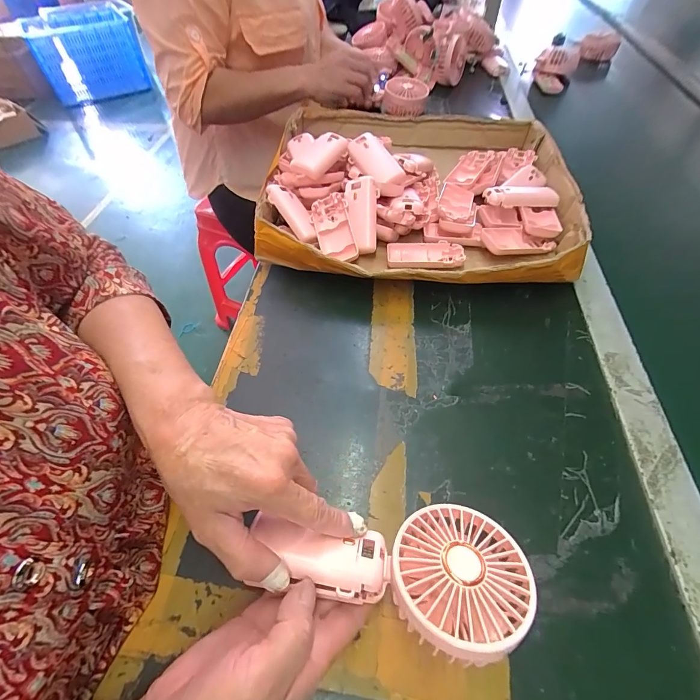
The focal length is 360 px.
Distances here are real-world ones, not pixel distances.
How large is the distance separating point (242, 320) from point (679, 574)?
1.463 feet

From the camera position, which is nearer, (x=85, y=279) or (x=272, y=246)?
(x=85, y=279)

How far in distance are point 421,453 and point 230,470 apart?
0.588ft

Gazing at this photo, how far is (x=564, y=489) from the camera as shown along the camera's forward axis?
1.004 feet

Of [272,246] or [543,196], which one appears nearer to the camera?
[272,246]

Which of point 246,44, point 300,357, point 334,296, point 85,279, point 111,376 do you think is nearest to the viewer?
point 111,376

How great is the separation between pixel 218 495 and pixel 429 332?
0.914 feet

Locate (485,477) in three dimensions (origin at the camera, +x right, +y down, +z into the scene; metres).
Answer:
(0.116, 0.110, 0.313)

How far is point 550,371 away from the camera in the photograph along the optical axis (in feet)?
1.220

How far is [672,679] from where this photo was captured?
0.767 ft

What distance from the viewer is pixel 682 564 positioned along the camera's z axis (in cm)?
26.8

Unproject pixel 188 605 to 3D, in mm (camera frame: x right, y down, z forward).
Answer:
(-116, 183, 261)

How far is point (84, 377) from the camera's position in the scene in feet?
0.704

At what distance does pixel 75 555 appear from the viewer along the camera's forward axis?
0.200m

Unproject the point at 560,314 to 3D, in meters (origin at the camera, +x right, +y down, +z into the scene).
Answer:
(0.242, -0.041, 0.417)

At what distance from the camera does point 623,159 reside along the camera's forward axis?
1.260 m

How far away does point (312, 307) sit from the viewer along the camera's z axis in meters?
0.440

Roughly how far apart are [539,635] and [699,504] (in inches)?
6.85

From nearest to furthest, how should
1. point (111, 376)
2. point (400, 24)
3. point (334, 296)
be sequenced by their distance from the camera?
point (111, 376), point (334, 296), point (400, 24)

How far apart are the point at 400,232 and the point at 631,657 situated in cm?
44.8

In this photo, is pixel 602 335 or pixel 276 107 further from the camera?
pixel 276 107

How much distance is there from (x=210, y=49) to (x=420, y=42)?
0.512 m

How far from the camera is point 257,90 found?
68.1cm
